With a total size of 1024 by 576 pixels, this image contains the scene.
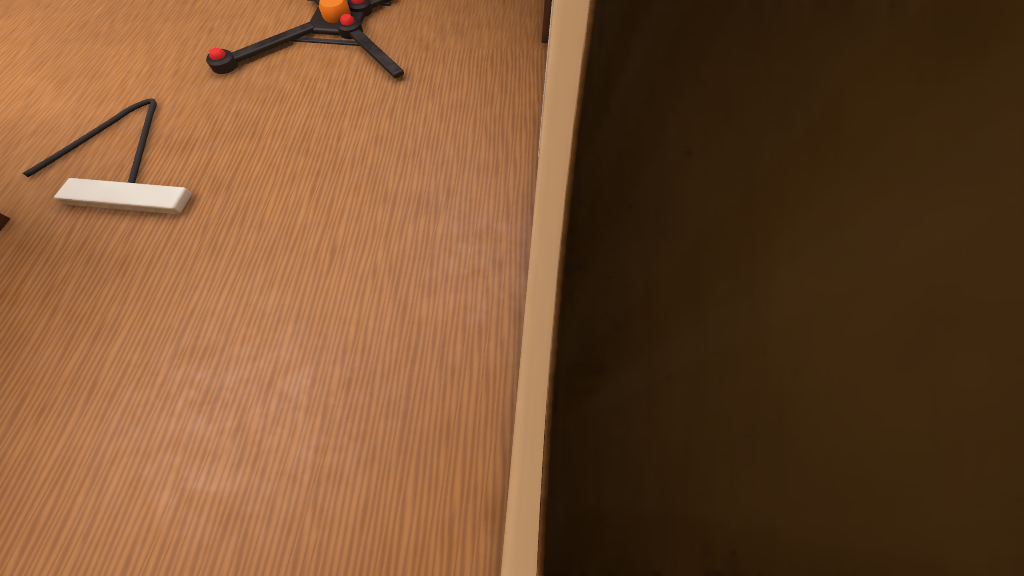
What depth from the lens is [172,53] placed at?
57.81 inches

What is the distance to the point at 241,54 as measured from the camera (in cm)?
142.1

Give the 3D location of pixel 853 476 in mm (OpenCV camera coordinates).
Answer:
(71, 39, 81)

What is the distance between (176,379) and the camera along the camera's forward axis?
919 millimetres

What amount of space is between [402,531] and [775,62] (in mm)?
921

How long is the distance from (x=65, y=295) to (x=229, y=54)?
953 millimetres

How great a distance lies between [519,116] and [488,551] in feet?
4.085

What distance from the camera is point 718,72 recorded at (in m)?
0.162

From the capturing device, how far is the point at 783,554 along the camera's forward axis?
99 mm

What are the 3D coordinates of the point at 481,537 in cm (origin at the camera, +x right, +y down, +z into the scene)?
(-6.1, 50.2, 78.2)

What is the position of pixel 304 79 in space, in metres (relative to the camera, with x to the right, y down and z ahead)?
(-0.752, -0.755, 1.407)

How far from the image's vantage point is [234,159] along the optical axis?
4.039 feet

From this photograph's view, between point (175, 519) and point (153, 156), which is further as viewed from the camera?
point (153, 156)

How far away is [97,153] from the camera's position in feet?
4.061

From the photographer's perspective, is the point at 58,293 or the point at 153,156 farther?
the point at 153,156

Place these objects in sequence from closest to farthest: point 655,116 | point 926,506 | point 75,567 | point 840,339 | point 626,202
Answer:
point 926,506 → point 840,339 → point 655,116 → point 626,202 → point 75,567

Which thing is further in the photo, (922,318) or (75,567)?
(75,567)

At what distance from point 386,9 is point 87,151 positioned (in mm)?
1162

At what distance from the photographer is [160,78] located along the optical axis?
1403mm

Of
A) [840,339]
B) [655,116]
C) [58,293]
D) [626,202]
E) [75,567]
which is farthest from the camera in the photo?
[58,293]

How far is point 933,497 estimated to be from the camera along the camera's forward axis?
0.215 ft

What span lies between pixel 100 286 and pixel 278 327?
0.512 meters

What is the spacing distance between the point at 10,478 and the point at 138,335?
0.346m
